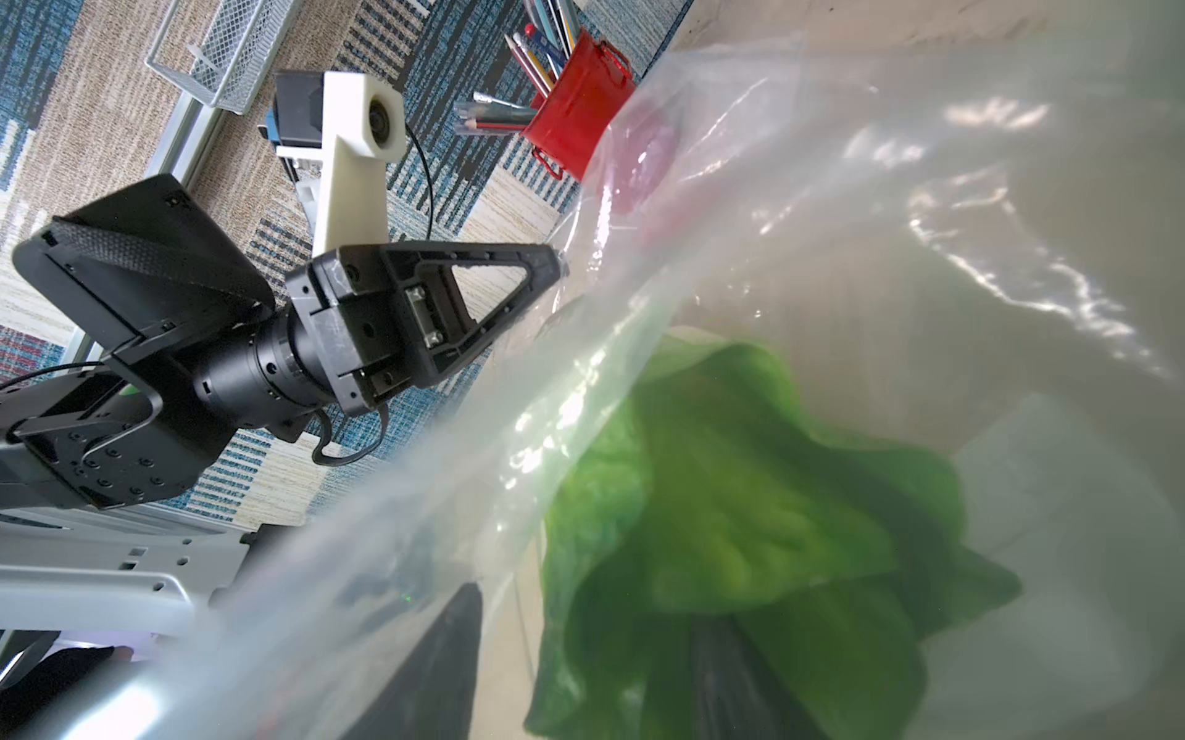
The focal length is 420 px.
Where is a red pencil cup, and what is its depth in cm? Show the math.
Location: (594, 86)
Endpoints: (551, 92), (607, 124)
Span in the image = √((607 - 551)² + (124 - 92)²) = 64 px
True span ≈ 5.0 cm
Depth = focal length × true span / span in the image = 420 × 5.0 / 64 = 32.8 cm
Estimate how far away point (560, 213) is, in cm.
62.3
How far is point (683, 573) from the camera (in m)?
0.09
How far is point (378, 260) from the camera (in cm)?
18.8
